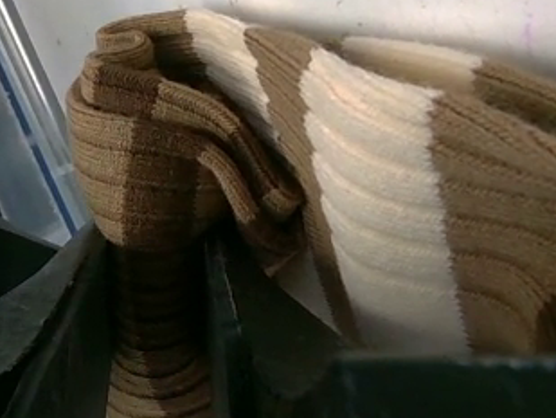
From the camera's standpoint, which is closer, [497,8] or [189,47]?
[497,8]

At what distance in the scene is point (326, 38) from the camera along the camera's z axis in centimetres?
10.5

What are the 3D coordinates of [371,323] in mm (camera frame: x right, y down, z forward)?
(13, 16, 106)

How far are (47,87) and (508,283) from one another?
0.825 ft

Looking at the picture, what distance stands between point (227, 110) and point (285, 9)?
0.019m

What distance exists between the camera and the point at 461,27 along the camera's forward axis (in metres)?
0.083

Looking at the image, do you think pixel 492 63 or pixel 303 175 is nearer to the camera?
pixel 492 63

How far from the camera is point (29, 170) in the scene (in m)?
0.419

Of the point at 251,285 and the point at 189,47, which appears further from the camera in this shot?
the point at 189,47

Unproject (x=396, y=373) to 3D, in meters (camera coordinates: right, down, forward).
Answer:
(0.005, 0.008, 0.035)

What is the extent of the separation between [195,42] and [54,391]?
0.219 feet

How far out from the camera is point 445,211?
0.082m

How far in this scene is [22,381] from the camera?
0.238ft

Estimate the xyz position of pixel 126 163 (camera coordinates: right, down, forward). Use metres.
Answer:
(-0.026, -0.008, 0.118)

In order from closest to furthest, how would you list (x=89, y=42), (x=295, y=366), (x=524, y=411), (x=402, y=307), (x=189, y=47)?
(x=524, y=411), (x=295, y=366), (x=402, y=307), (x=189, y=47), (x=89, y=42)

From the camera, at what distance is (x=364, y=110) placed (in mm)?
84

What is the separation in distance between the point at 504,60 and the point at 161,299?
7.6 cm

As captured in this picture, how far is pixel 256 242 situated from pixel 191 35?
3.9 centimetres

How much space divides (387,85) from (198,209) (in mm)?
55

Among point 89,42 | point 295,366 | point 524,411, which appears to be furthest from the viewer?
point 89,42

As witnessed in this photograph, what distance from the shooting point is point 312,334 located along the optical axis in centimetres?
8.6

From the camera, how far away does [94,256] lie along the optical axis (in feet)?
0.381

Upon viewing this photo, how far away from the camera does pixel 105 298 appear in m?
0.127
